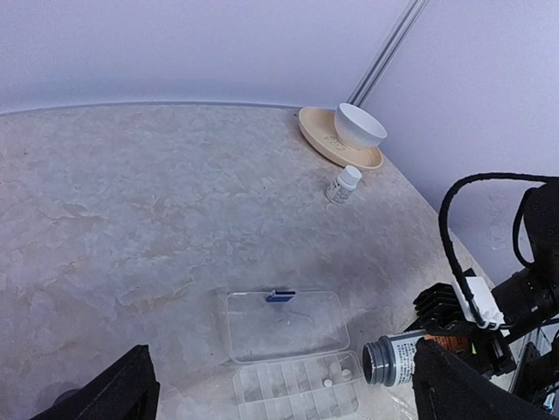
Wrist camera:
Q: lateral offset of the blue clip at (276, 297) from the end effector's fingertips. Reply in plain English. In the left-right direction, the blue clip at (276, 297) is displaced from the claw by 0.4 cm to the left.
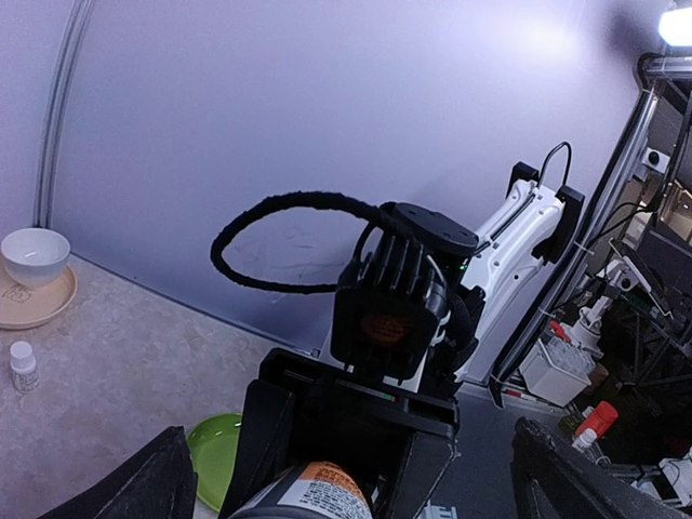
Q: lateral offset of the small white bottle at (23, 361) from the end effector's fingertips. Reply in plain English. In the left-right direction, the small white bottle at (23, 361) is displaced from the claw by 36.1 cm to the left.
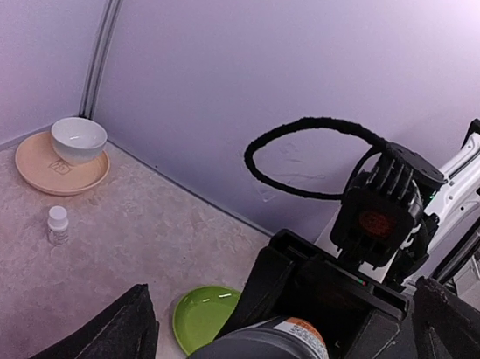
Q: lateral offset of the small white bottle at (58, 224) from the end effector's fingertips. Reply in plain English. In the left-right direction, the small white bottle at (58, 224) is displaced from the claw by 32.0 cm to the left.
